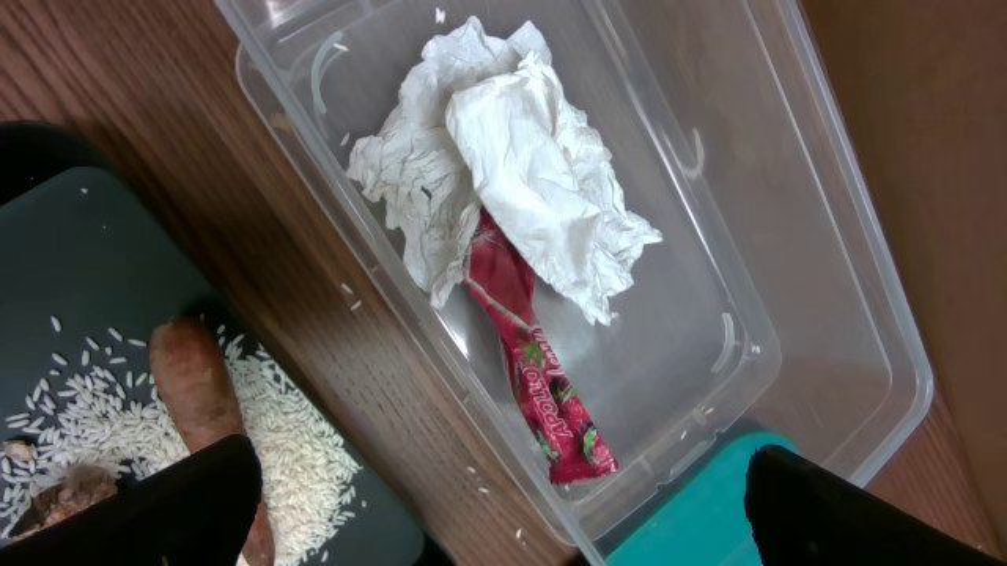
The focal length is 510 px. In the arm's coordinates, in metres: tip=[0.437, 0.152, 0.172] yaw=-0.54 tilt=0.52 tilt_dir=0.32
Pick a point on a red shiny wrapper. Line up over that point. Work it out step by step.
Red shiny wrapper: pixel (501, 275)
Spot straight below the gripper: (387, 328)
Offset right in the picture: about 0.050 m
Offset up in the picture: about 0.027 m
Picture right, in the arm's axes = (cos(yaw), sin(yaw)) = (cos(-0.54), sin(-0.54)) = (0.858, -0.514)
Picture up, in the arm's axes = (-sin(yaw), cos(yaw)) = (0.514, 0.858)
Move = offset right * picture right + offset up * picture up = 0.050 * (0.858, -0.514) + 0.027 * (0.514, 0.858) = (0.057, -0.003) m
Target = tip + move = (0.437, 0.152) + (0.057, -0.003) = (0.494, 0.149) m
Distance to move = sqrt(0.057^2 + (-0.003)^2) = 0.057 m
Already lined up (within 0.02 m)? 0.057 >= 0.02, so no
